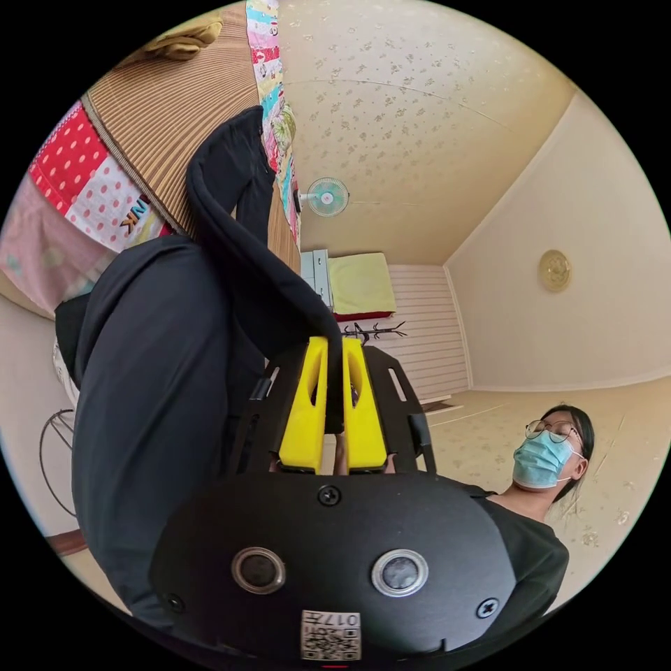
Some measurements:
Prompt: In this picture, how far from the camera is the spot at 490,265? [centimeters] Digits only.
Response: 216.6

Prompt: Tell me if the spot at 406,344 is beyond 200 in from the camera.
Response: No.

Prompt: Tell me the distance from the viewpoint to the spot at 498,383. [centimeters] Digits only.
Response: 232.3

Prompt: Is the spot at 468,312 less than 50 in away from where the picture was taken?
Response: No.

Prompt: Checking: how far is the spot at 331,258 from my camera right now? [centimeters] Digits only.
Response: 280.2

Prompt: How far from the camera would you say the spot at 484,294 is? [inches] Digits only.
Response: 95.1

